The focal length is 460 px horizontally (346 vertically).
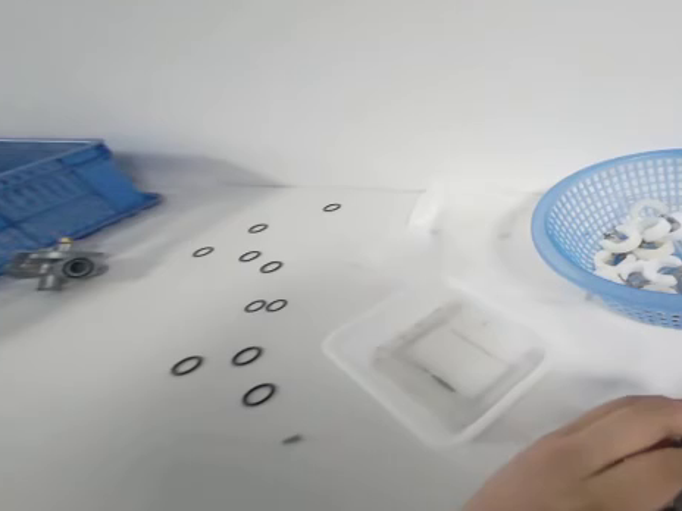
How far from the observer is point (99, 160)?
2.962ft

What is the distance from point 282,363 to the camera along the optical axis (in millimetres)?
510

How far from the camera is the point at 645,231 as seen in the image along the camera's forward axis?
408 mm

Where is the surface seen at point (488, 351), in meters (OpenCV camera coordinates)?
(0.113, 0.110, 0.406)

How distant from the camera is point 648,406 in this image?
21.3 cm

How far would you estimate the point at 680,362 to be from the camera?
310 millimetres

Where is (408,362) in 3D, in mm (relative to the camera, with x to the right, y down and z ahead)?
(55, 120, 440)

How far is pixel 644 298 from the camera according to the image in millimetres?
283

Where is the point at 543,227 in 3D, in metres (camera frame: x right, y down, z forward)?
(0.155, -0.024, 0.378)

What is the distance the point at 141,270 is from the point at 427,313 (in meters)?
0.428

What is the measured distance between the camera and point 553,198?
0.408 m

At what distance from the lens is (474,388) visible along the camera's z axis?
385 mm

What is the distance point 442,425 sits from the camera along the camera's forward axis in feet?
1.165
